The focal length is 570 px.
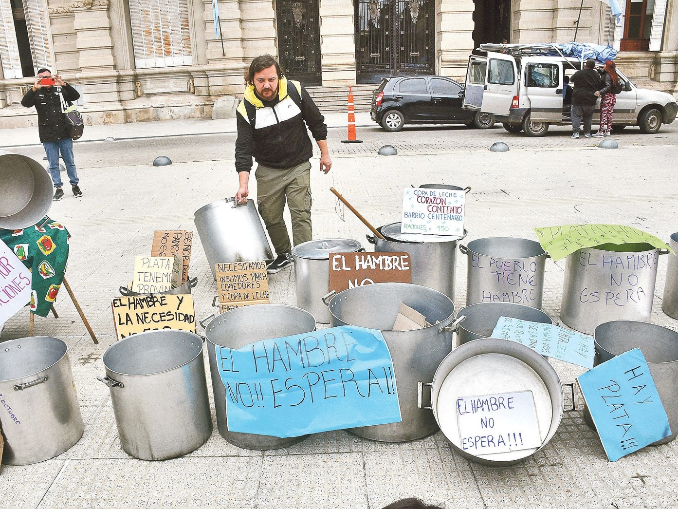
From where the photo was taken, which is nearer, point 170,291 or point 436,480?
point 436,480

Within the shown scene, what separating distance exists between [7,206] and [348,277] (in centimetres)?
221

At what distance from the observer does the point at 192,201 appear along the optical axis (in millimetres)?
7711

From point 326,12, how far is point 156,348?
1946 centimetres

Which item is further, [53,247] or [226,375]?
[53,247]

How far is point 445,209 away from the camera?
3.89m

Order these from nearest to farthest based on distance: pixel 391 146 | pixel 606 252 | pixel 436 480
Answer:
1. pixel 436 480
2. pixel 606 252
3. pixel 391 146

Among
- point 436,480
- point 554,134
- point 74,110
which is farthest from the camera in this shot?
point 554,134

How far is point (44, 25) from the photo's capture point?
20402mm

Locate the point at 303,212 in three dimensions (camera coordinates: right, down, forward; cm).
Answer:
(-30, -35, 478)

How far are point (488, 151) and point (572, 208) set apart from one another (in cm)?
495

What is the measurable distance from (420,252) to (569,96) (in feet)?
38.4

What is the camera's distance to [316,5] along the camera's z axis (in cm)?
2177

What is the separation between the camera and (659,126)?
13.8 m

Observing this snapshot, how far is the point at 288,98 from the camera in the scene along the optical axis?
4.45 metres

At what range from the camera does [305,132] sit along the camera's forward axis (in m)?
4.68

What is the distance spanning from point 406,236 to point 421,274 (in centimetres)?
28

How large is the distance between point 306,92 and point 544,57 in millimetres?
10836

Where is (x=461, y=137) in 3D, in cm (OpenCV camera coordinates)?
(297, -285, 1401)

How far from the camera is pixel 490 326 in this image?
315 cm

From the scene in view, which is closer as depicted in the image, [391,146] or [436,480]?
[436,480]

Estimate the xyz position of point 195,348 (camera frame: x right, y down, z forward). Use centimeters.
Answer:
(-70, 46, 278)

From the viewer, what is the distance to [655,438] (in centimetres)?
254
